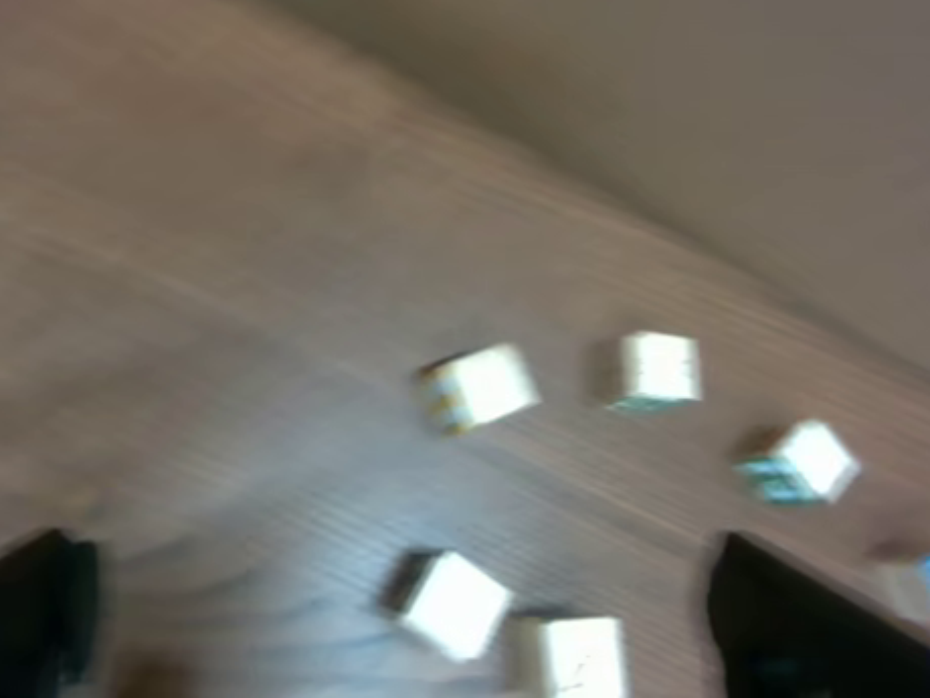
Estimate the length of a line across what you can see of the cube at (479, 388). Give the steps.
Real span ~ 2.9 cm
Edge pixels: (467, 355), (491, 419)
Span in the image = sqrt((491 - 467)**2 + (419 - 355)**2) = 68 px
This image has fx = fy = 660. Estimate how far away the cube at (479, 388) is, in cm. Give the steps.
Distance = focal length * real span / span in the image = 660 * 2.9 / 68 = 28.1 cm
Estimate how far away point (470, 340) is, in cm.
32.3
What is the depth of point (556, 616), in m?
0.293
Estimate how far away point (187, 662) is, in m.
0.249
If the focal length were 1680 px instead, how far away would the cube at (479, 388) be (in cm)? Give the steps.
Distance = focal length * real span / span in the image = 1680 * 2.9 / 68 = 71.6 cm
